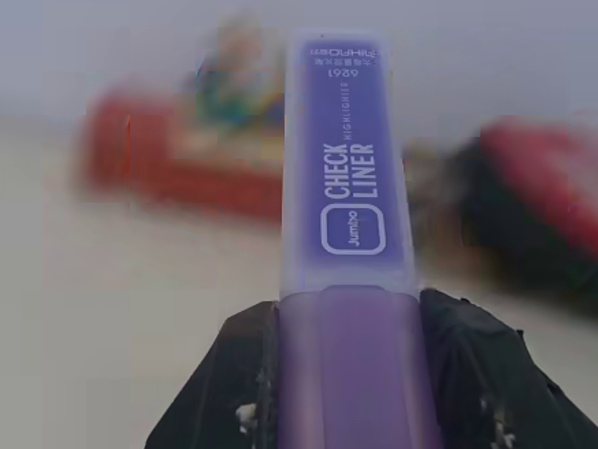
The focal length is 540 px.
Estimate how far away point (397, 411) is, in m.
0.080
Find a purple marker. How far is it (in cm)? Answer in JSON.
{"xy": [357, 429], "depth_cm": 7.8}
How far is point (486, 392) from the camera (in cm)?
6.7
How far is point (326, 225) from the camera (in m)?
0.104
